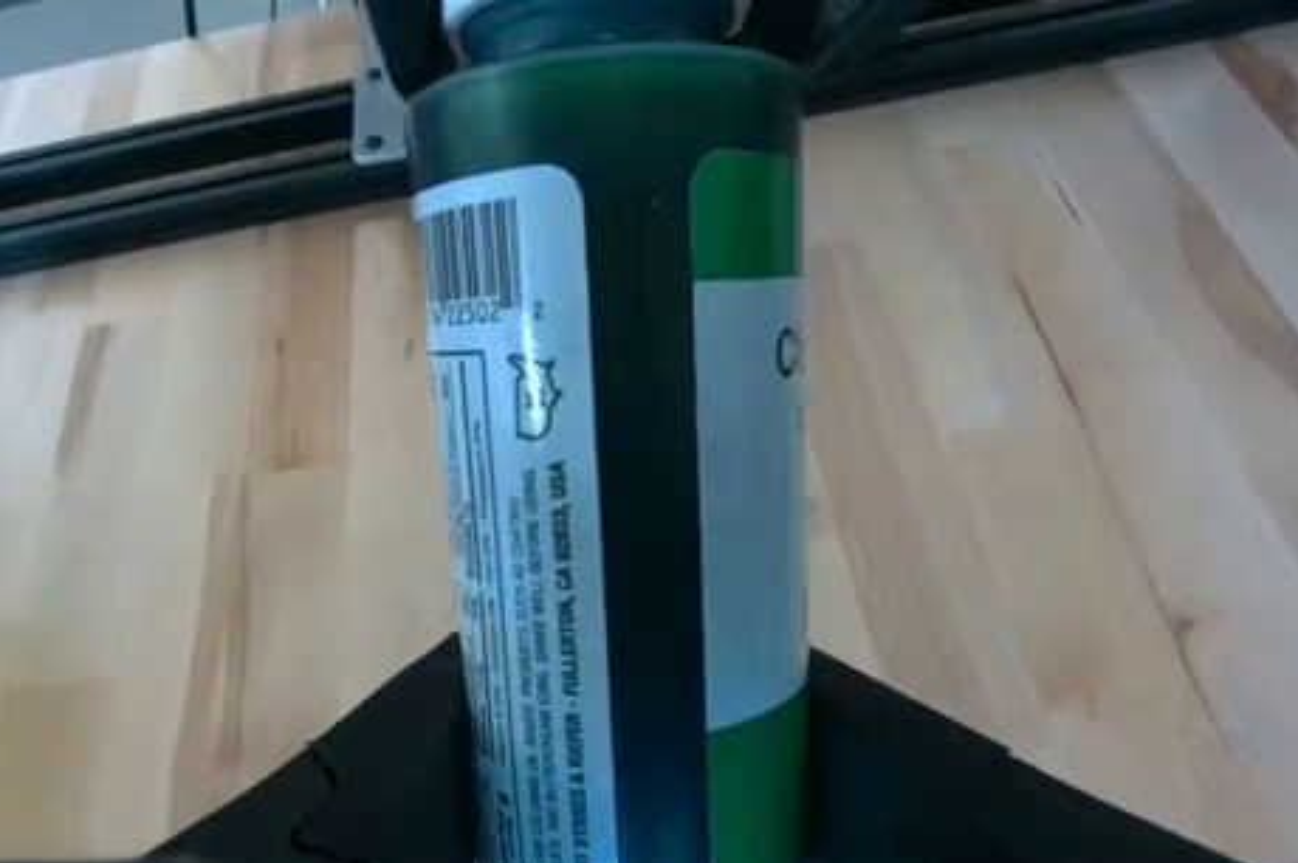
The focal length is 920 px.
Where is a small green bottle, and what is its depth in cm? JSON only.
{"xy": [605, 142], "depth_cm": 6.6}
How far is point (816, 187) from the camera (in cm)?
39.7
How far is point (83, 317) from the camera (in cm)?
43.1
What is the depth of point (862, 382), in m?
0.34
